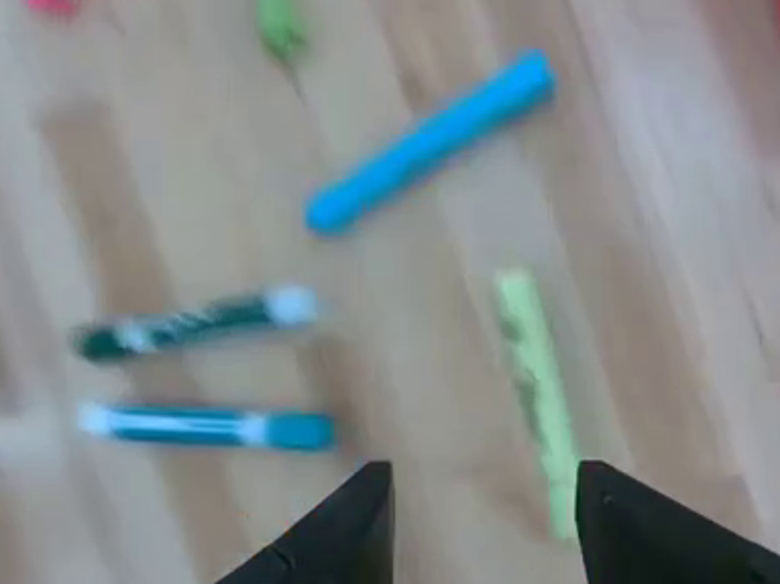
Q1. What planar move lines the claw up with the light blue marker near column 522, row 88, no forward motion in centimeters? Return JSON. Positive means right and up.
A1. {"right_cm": 3.0, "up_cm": 6.9}

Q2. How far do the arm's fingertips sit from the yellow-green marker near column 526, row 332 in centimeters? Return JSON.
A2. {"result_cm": 18.0}

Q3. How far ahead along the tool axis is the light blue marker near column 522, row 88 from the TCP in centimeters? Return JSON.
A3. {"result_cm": 19.7}

